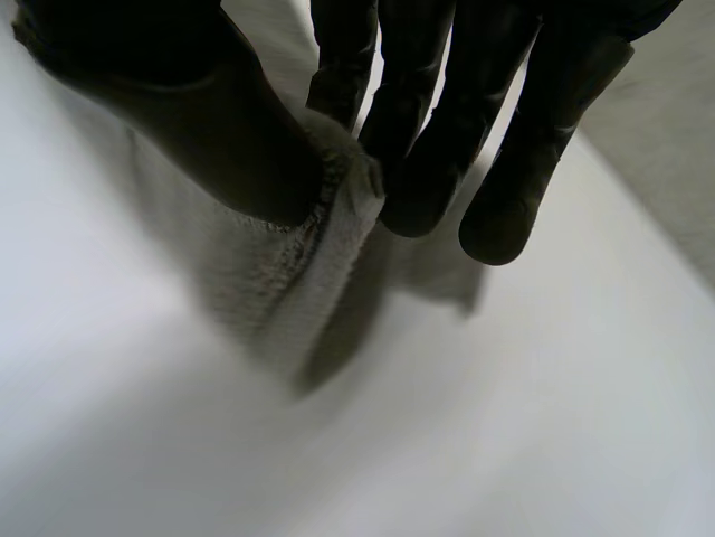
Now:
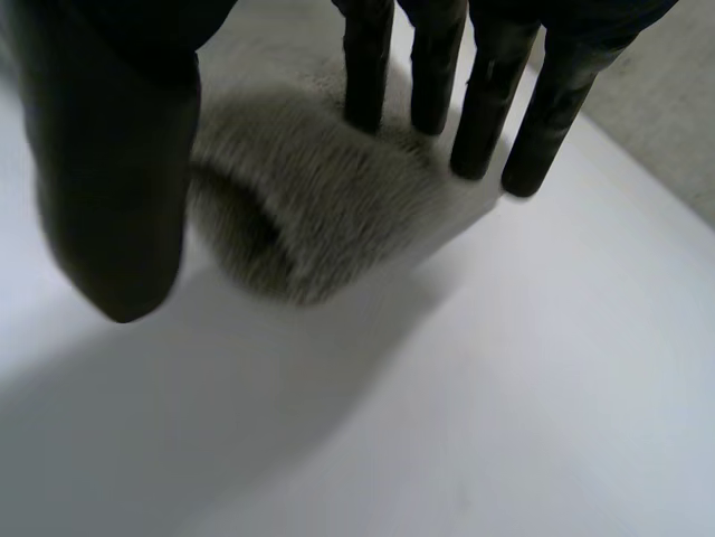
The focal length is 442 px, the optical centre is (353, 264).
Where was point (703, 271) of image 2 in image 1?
[653, 321]
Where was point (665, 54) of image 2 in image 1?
[672, 81]
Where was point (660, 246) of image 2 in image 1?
[609, 292]
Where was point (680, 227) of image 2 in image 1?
[651, 270]
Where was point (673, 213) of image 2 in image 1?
[650, 252]
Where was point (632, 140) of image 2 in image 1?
[629, 167]
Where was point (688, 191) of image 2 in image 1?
[679, 229]
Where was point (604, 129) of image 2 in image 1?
[603, 151]
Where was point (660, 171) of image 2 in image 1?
[654, 204]
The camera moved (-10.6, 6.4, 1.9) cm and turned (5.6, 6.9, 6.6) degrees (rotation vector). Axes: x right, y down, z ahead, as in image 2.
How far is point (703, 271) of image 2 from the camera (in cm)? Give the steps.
Match in image 1: (653, 321)
Lens distortion: small
Without the rotation = (653, 321) rotated by (-5.6, -6.9, -6.6) degrees = (591, 330)
Parallax in x = 591 − 703 = -112 px
Pixels from centre = 591 − 353 = 238 px
Depth = (focal length × move right − pixels from centre × move ahead) ÷ parallax = (442 × (-10.6) − 238 × 1.9) ÷ (-112) = (-4685.2 − 452.2) ÷ (-112) = -5137.4 ÷ (-112) = 45.9 cm
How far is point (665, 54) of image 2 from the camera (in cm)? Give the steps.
Match in image 1: (672, 81)
Lens distortion: small
Without the rotation = (672, 81) rotated by (-5.6, -6.9, -6.6) degrees = (570, 112)
Parallax in x = 570 − 665 = -95 px
Pixels from centre = 570 − 353 = 217 px
Depth = (focal length × move right − pixels from centre × move ahead) ÷ parallax = (442 × (-10.6) − 217 × 1.9) ÷ (-95) = (-4685.2 − 412.3) ÷ (-95) = -5097.5 ÷ (-95) = 53.7 cm
